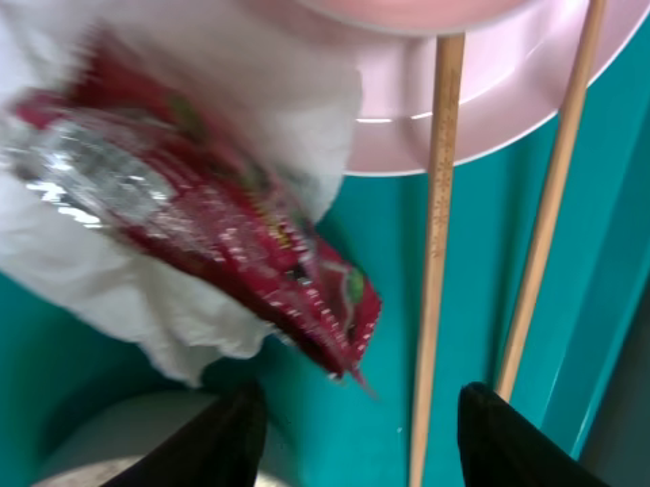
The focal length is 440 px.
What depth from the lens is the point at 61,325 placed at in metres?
0.18

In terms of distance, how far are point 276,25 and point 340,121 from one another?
1.36 inches

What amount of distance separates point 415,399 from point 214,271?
114mm

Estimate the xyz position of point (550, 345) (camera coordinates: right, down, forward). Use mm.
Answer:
(110, 50, 204)

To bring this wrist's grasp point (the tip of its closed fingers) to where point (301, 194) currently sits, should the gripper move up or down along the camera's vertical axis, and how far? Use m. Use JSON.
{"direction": "up", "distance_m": 0.050}

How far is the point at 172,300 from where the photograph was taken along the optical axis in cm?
14.9

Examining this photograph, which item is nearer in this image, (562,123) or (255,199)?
(255,199)

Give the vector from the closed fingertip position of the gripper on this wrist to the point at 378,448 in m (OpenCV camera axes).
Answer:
(0.019, 0.068, 0.121)

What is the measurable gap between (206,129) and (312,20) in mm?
49

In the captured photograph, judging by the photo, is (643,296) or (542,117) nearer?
(542,117)

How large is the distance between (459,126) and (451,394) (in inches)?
5.10

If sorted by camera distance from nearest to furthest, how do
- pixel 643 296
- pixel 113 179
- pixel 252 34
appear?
pixel 113 179 → pixel 252 34 → pixel 643 296

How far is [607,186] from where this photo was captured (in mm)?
176

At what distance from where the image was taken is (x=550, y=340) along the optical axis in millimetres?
203

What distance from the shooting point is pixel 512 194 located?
17.3 cm

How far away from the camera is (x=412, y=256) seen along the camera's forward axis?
180mm

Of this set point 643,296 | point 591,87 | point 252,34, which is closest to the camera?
point 252,34

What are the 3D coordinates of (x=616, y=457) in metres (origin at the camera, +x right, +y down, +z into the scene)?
(0.142, 0.105, 0.200)

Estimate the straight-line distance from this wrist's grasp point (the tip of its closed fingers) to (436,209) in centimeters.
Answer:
7.2

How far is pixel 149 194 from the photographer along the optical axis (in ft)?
0.37

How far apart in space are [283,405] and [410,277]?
0.08m

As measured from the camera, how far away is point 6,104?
4.63 inches

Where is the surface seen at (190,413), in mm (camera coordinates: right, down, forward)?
(-50, 64, 171)

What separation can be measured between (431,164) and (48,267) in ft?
0.40

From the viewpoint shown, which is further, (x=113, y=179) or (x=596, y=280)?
(x=596, y=280)

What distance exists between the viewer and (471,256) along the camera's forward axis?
0.18m

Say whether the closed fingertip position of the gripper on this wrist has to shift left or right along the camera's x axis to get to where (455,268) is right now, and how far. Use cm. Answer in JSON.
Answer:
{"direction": "right", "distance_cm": 4.8}
